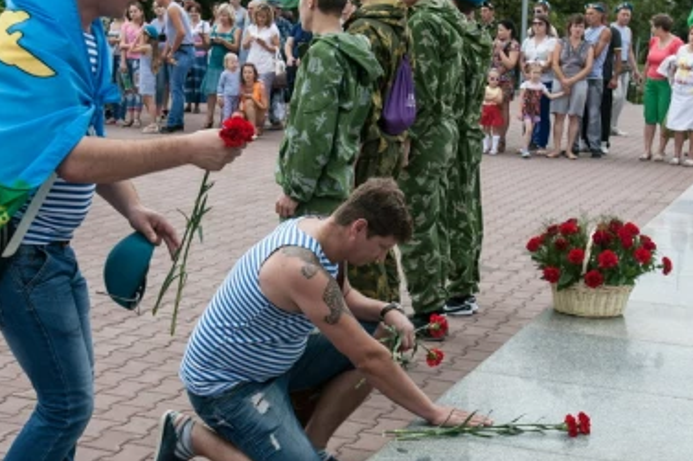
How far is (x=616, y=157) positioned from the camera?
18074mm

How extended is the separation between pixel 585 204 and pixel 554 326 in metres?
6.45

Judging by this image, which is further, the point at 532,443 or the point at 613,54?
the point at 613,54

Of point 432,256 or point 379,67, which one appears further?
point 432,256

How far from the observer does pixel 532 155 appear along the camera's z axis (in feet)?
59.3

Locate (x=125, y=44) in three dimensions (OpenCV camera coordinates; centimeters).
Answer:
(-332, -279, 1996)

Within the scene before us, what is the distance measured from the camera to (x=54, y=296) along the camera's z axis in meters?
3.70

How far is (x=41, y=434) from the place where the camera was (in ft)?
12.3

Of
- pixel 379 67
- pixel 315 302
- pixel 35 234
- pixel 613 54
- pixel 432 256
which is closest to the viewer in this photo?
pixel 35 234

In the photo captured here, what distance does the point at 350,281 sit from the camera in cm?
635

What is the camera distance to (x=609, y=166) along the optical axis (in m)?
16.9

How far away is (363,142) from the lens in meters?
6.38

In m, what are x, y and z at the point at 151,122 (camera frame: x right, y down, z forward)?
(-2.91, -1.62, 19.81)

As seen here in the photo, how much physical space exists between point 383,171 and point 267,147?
1204 centimetres

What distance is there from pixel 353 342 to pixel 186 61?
1500 cm

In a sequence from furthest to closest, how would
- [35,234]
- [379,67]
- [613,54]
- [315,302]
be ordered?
1. [613,54]
2. [379,67]
3. [315,302]
4. [35,234]

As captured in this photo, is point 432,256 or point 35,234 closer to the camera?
point 35,234

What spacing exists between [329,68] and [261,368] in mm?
1618

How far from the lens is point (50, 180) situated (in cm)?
357

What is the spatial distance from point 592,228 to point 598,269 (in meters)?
0.33

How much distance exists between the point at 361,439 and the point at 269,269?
1323 mm

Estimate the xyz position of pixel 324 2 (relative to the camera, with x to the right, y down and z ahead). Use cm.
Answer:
(-10, -100, 588)

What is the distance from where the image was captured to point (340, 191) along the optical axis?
5.88 meters
